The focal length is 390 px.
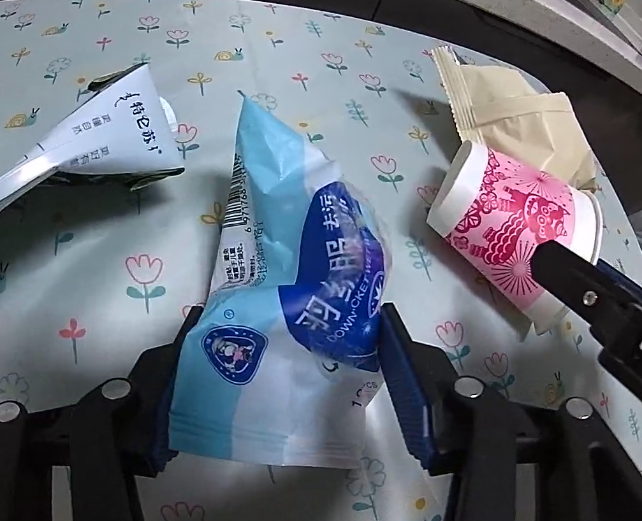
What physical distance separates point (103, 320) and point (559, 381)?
221 millimetres

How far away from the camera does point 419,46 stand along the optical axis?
29.1 cm

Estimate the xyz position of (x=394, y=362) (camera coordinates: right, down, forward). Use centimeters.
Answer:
(2.0, 2.7, 10.1)

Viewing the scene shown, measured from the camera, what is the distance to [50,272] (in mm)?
133

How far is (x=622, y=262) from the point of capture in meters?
0.244

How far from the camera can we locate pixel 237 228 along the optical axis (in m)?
0.128

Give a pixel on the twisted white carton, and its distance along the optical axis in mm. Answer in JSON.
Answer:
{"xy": [34, 172], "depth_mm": 89}

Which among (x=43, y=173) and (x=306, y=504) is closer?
(x=43, y=173)

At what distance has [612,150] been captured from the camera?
63.2cm

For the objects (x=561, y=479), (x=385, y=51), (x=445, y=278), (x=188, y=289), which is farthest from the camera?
(x=385, y=51)

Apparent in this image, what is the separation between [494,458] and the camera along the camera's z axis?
2.40 inches

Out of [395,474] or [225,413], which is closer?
[225,413]

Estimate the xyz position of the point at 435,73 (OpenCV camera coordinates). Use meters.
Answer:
(0.093, -0.144, 0.275)

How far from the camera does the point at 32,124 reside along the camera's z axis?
159 mm

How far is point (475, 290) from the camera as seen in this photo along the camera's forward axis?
0.616 ft

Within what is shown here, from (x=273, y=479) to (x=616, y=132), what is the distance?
81.3 centimetres

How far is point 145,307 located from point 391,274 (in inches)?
4.23

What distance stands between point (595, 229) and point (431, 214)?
0.089 m
